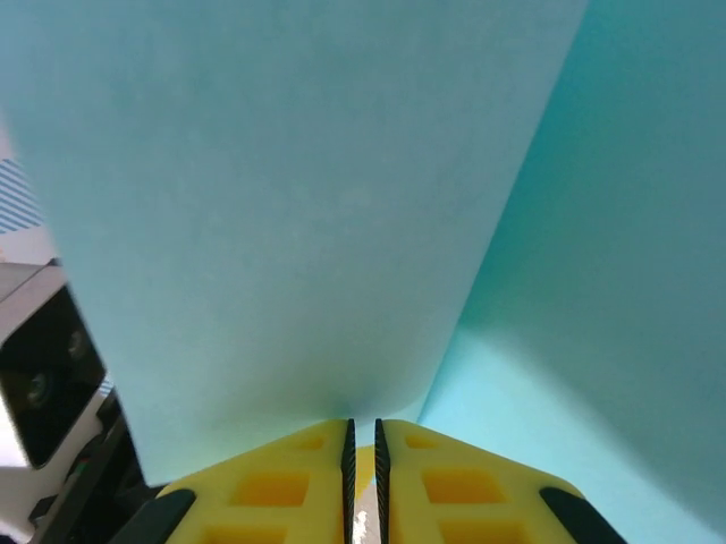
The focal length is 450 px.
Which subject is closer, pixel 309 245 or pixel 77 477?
pixel 309 245

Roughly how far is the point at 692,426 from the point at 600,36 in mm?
69

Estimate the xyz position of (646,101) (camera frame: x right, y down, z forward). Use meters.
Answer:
(0.045, -0.027, 0.069)

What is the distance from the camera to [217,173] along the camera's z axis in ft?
0.201

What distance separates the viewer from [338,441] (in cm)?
7.9

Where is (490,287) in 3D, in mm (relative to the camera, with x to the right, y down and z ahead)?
(31, 3, 102)

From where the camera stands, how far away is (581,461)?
0.322 feet

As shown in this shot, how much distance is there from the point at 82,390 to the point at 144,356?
7.5 centimetres

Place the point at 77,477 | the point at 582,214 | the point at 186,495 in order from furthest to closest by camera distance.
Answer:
the point at 77,477, the point at 582,214, the point at 186,495

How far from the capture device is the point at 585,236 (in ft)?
0.270

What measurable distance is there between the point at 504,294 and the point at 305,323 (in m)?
0.045

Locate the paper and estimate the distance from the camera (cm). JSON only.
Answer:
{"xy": [283, 204], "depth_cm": 6.9}

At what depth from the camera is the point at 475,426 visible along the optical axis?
120 mm

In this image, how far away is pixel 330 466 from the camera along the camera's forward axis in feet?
0.228

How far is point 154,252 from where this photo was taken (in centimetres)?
6.6

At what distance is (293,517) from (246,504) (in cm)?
1.4

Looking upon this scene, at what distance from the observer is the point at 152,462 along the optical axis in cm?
10.2

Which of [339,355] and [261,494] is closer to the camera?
[261,494]
